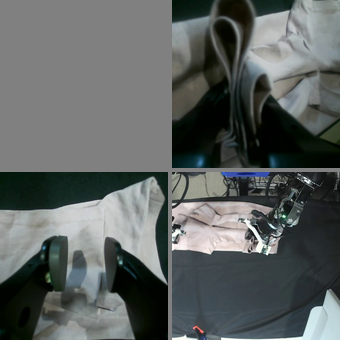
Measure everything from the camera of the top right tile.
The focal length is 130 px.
- closest to cam between the surface at (289, 22) and the surface at (323, 16)? Use a full sentence.
- When the surface at (289, 22) and the surface at (323, 16) are compared by distance to the camera, the closer is the surface at (289, 22).
- closest to cam between the surface at (234, 84) and the surface at (279, 93)? Use a full sentence.
- When the surface at (234, 84) and the surface at (279, 93) are compared by distance to the camera, the closer is the surface at (234, 84).
- closest to cam between the surface at (192, 16) and the surface at (234, 93)? Use a full sentence.
- When the surface at (192, 16) and the surface at (234, 93) are compared by distance to the camera, the closer is the surface at (234, 93).
- Tell me how far into the scene the surface at (287, 19) sits, measured from the camera. Use a full sentence.
- Looking through the camera, the surface at (287, 19) is about 0.170 m away.
